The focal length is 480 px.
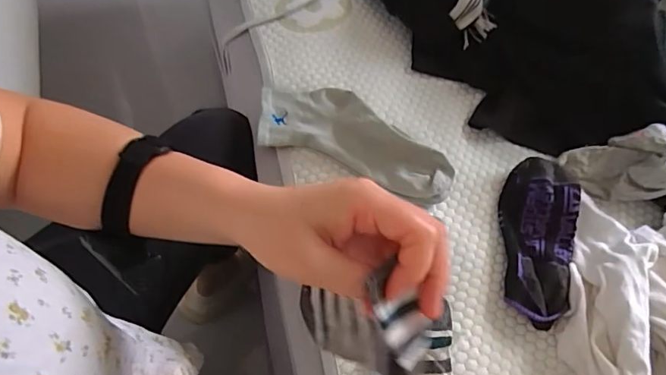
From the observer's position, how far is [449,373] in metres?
0.435

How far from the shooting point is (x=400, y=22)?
0.646 metres

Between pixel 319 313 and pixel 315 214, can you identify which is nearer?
pixel 315 214

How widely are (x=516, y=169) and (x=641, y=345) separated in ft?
0.690

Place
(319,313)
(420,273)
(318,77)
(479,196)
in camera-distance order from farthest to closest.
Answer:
1. (318,77)
2. (479,196)
3. (319,313)
4. (420,273)

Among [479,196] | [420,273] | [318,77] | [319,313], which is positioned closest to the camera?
[420,273]

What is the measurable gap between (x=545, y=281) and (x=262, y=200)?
1.059ft

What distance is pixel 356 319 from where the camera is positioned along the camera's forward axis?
34.2 cm

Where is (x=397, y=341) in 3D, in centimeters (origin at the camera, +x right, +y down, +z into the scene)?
(3.5, 8.4, 26.0)

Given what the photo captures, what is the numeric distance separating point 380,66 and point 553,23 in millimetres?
216

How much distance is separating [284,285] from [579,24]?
465mm

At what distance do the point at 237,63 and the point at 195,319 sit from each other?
511 mm

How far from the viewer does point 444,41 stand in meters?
0.634

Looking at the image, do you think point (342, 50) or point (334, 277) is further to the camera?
point (342, 50)

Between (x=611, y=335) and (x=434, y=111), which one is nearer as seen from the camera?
(x=611, y=335)

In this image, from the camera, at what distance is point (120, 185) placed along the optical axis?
1.107 ft

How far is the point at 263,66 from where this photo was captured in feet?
2.011

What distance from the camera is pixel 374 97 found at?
59.1cm

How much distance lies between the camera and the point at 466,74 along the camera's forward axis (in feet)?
2.050

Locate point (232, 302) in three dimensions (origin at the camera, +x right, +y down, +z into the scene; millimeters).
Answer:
(-190, 217, 894)

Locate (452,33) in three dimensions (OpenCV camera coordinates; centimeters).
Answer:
(15.3, -19.7, 62.8)

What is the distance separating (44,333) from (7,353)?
0.023 meters

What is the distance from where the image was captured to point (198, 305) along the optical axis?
2.938 ft
